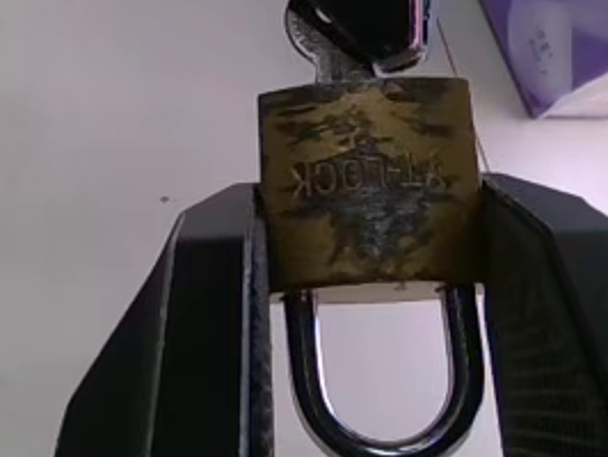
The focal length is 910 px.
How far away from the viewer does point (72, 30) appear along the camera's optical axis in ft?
0.670

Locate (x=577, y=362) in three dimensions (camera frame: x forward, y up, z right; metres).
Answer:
(0.069, -0.010, 0.020)

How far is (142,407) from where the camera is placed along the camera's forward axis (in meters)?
0.066

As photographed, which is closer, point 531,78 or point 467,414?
point 467,414

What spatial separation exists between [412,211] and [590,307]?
0.027 m

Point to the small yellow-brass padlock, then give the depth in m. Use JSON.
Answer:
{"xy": [364, 190], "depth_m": 0.096}

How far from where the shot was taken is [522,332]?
84 mm

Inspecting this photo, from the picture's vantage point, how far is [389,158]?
9.7 centimetres

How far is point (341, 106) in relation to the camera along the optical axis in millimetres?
99

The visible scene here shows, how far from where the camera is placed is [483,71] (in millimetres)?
289

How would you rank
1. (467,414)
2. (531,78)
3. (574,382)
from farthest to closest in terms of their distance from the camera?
1. (531,78)
2. (467,414)
3. (574,382)

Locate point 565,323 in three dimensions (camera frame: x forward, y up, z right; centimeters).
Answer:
(7.2, -0.7, 2.0)

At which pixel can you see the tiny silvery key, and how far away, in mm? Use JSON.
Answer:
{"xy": [316, 37], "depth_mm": 116}

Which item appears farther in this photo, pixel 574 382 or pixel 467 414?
pixel 467 414

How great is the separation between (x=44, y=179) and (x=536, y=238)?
0.129 metres

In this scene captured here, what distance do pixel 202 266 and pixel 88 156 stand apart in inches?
4.86

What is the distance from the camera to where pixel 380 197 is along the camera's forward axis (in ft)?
0.314

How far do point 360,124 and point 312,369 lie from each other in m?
0.028

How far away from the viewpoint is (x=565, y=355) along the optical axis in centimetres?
7.1
